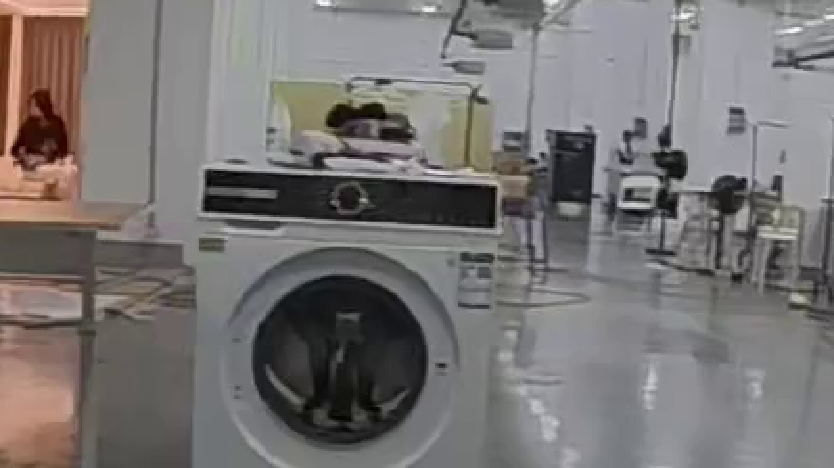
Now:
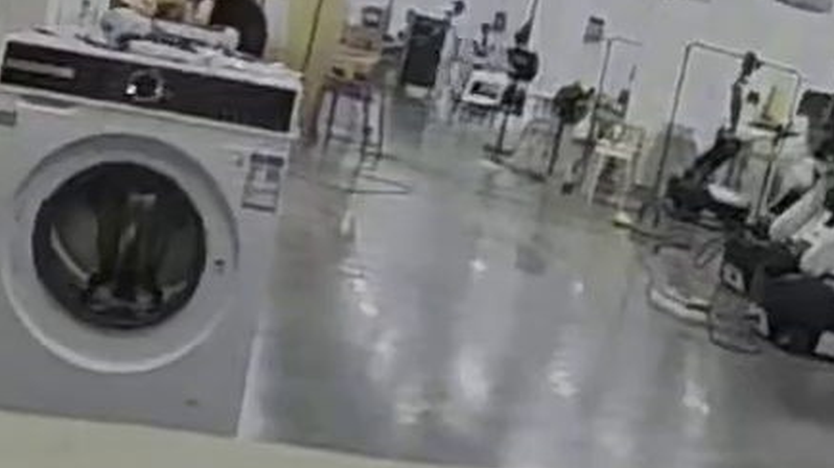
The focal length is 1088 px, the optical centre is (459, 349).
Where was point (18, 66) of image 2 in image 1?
[219, 193]
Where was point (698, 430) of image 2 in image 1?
out of view
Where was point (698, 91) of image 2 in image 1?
out of view
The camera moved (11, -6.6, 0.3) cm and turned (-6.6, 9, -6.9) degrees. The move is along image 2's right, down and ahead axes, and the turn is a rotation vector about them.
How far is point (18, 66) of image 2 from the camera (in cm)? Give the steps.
Same point in image 1: (219, 193)
Lens distortion: too large to triangulate
Estimated depth ~ 193.4 cm
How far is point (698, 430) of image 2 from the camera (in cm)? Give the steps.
Same point in image 1: out of view, so can't triangulate
Estimated depth ~ 348.7 cm
